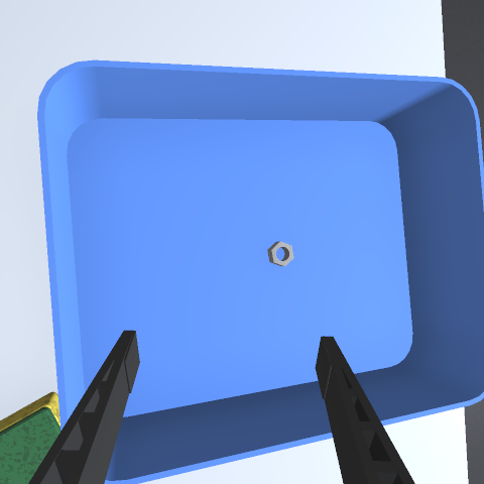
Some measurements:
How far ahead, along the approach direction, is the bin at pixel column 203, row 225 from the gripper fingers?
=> 12.5 cm
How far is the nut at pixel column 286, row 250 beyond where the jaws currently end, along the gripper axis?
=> 12.7 cm
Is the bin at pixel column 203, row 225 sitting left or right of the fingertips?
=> Left
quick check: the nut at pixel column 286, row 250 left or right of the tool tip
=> Right
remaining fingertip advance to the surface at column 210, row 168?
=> 14.7 cm
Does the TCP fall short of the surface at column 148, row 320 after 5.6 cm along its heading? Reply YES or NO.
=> YES
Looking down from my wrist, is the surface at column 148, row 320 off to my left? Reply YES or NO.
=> YES
